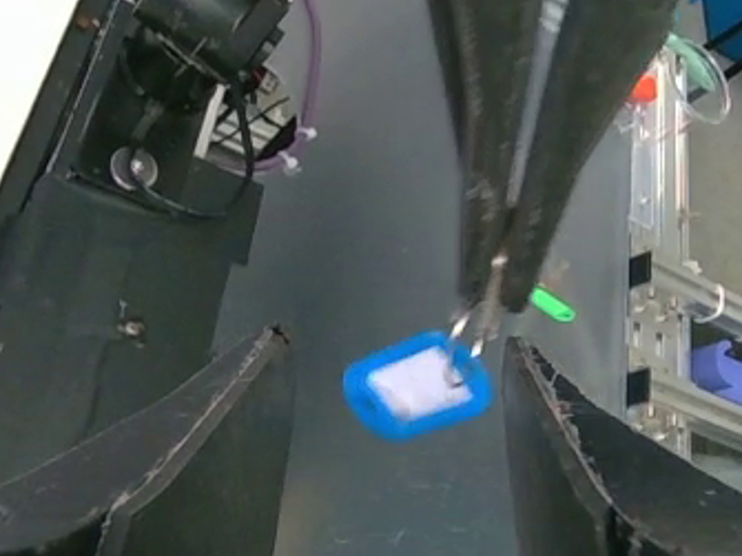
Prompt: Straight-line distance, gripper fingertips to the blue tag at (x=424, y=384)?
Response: Roughly 4.9 centimetres.

